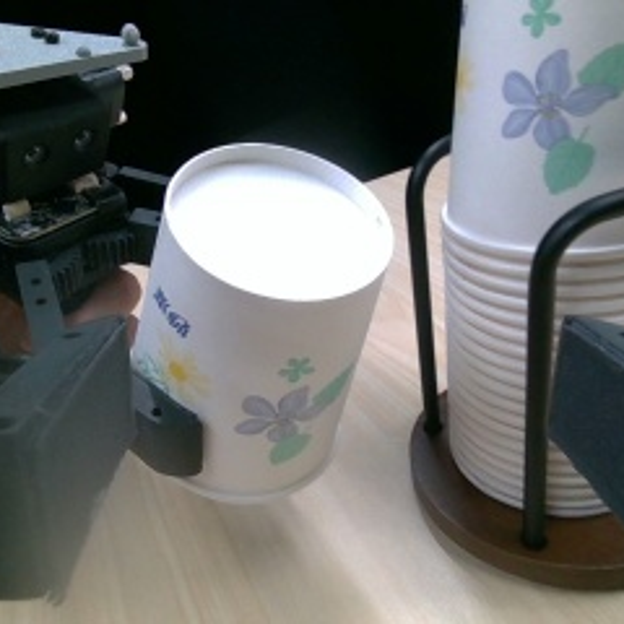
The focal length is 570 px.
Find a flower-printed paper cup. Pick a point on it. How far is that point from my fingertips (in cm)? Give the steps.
Where the fingertips would meet: at (334, 344), depth: about 11.2 cm
Flower-printed paper cup: at (261, 313), depth: about 11.7 cm
Forward = object depth - fingertip depth = 11.7 - 11.2 = 0.5 cm
Right of the fingertips: about -1.5 cm
Down from the fingertips: about -0.6 cm
Straight-line distance = sqrt(forward^2 + right^2 + down^2) = sqrt(0.5^2 + (-1.5)^2 + (-0.6)^2) = 1.7 cm
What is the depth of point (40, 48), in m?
0.170
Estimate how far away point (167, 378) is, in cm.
14.1
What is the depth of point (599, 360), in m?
0.084
